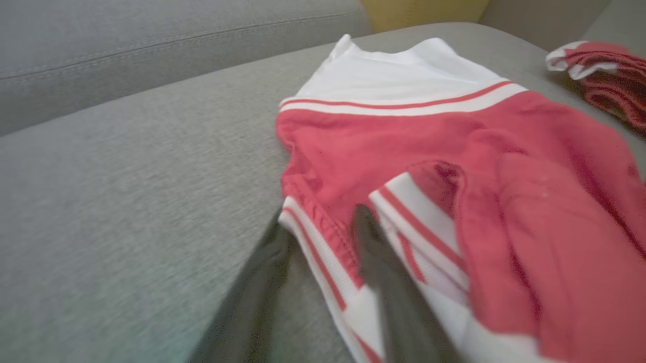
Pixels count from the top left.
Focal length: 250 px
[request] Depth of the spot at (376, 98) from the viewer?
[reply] Close to 0.16 m.
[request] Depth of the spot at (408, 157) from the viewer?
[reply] Close to 0.13 m.
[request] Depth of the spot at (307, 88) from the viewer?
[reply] Close to 0.16 m.
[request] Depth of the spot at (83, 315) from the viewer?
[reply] Close to 0.07 m.
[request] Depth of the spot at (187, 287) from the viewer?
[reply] Close to 0.08 m.
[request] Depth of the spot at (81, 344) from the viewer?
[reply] Close to 0.07 m.
